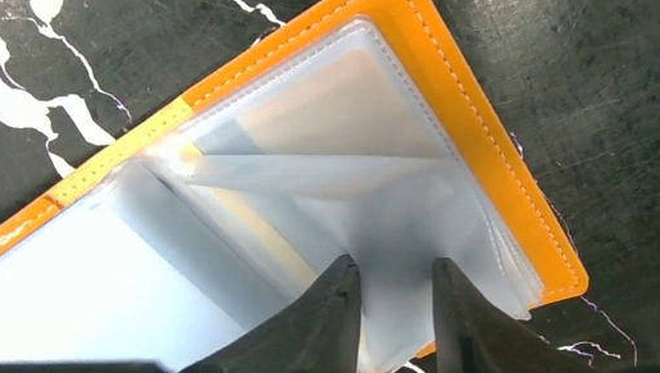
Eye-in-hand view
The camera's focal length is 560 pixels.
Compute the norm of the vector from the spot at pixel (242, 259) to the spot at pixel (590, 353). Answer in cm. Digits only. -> 11.4
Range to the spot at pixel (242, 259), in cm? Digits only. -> 15.0
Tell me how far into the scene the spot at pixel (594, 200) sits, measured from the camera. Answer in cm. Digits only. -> 13.9
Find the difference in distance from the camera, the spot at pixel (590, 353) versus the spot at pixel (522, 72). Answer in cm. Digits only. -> 4.6
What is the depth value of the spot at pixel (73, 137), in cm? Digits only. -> 14.1
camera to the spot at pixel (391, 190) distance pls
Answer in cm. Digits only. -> 13.4
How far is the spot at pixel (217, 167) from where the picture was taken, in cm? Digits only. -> 13.6
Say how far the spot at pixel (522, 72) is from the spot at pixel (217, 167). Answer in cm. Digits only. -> 7.5
